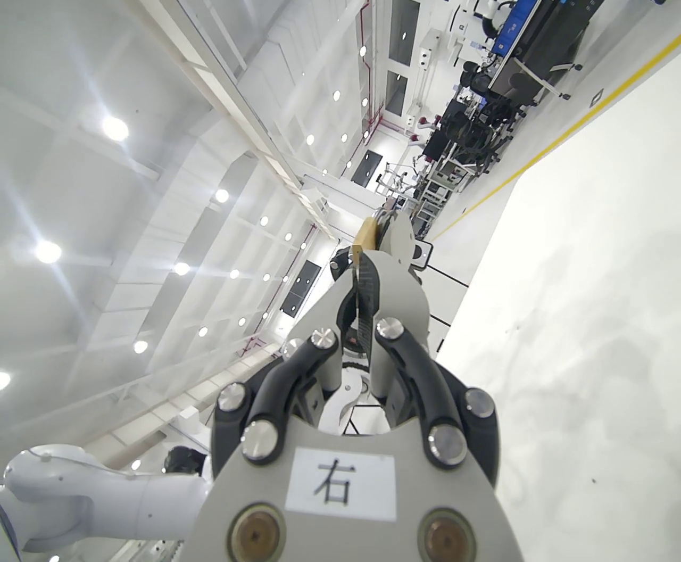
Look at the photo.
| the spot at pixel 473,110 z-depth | 420.3 centimetres |
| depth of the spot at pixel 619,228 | 24.1 centimetres |
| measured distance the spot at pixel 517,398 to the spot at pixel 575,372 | 7.4 centimetres |
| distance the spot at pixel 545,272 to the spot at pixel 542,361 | 12.3 centimetres |
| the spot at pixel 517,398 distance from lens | 27.1 centimetres |
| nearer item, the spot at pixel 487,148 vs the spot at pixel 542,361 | the spot at pixel 542,361 |
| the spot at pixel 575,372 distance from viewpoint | 21.8 centimetres |
